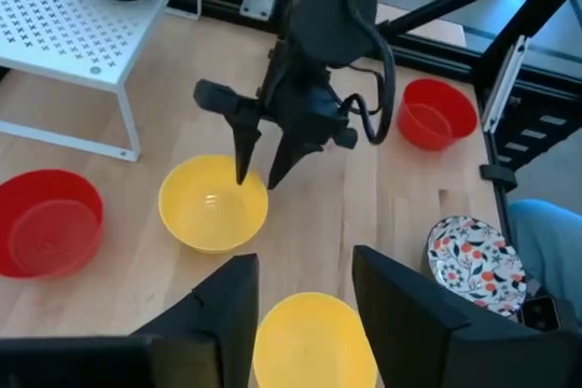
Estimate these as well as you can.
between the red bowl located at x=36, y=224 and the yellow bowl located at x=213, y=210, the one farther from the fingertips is the red bowl.
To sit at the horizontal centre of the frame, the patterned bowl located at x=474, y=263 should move left.
